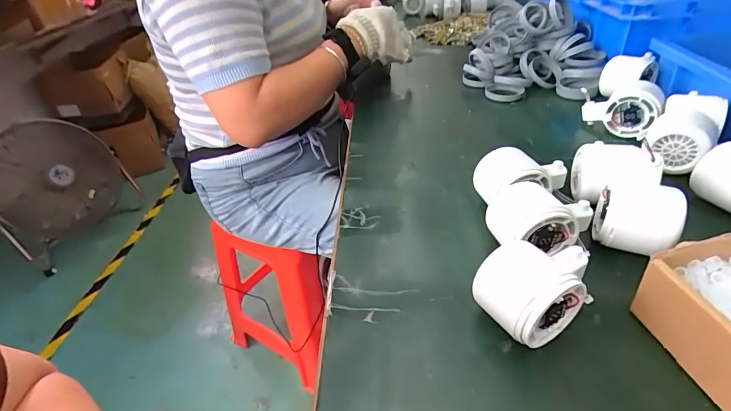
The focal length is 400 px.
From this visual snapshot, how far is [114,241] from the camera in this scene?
161.2 centimetres

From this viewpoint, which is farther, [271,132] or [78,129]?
[78,129]

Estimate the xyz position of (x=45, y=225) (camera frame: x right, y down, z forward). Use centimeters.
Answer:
(-114.4, 7.1, 138.8)

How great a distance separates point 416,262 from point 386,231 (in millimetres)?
48

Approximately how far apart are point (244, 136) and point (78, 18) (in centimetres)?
152.9

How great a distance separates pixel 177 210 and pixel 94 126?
19.99 inches

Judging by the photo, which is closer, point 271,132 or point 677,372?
point 677,372

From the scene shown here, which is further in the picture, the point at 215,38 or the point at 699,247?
the point at 215,38

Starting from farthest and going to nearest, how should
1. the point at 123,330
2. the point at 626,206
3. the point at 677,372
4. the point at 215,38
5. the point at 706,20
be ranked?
the point at 123,330, the point at 706,20, the point at 215,38, the point at 626,206, the point at 677,372

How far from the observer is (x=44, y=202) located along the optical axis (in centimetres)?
139.2

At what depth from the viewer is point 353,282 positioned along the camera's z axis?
0.338 meters

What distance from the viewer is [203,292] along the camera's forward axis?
4.784ft

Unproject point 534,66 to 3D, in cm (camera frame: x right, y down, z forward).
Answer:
(28.6, -23.5, 67.9)

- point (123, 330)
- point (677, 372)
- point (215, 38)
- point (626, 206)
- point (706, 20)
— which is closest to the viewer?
point (677, 372)

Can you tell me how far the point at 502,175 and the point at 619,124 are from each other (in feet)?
0.818

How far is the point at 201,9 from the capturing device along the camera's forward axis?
486 millimetres

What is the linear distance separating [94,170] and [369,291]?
168.1 centimetres

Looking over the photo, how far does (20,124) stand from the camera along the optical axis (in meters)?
1.388

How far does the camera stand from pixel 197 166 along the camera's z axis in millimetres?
731

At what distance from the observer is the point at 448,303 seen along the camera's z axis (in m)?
0.316

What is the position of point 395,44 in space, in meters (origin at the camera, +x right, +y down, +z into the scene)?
(0.056, -0.302, 0.740)

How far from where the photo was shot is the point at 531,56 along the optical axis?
2.185 ft

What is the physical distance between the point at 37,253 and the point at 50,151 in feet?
1.257
